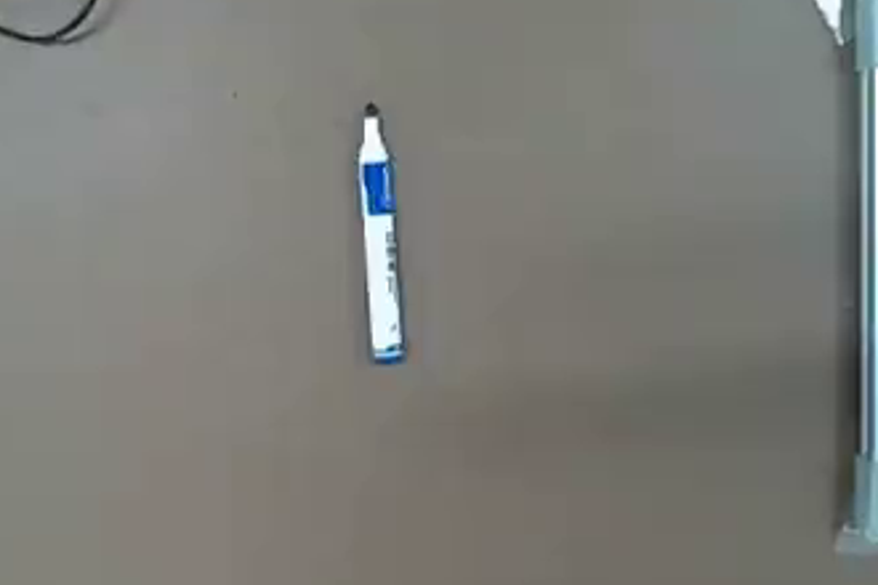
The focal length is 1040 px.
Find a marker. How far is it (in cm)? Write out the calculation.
Position in the image: (373, 155)
Edges: (372, 104), (387, 362)
Size in pixels = √((387 − 372)² + (362 − 104)²) = 258 px
Real size ≈ 13.5 cm
Distance = focal length × real size / size in pixels = 1040 × 13.5 / 258 = 54.4 cm
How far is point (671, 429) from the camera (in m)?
0.56
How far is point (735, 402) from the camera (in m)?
0.56
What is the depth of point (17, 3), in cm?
54.2
